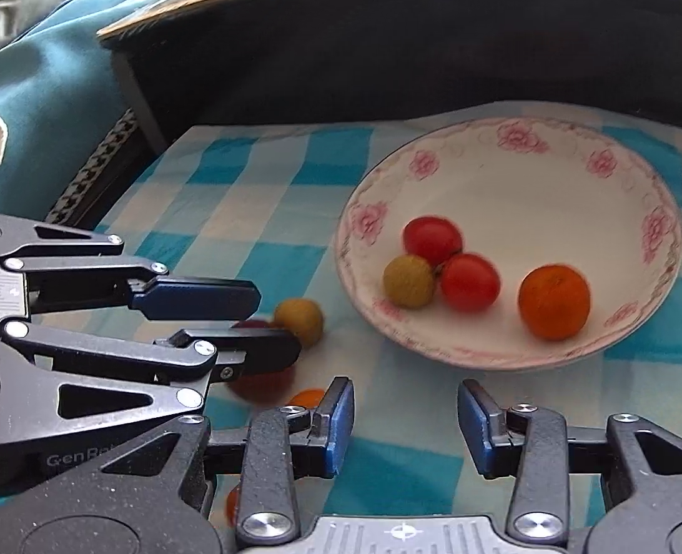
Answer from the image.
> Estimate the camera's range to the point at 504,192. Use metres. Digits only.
0.268
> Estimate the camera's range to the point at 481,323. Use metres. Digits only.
0.216
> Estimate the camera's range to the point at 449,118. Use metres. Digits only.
0.320
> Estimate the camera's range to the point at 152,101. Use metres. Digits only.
0.442
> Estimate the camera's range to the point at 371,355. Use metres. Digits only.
0.235
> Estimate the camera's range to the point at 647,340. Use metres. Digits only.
0.186
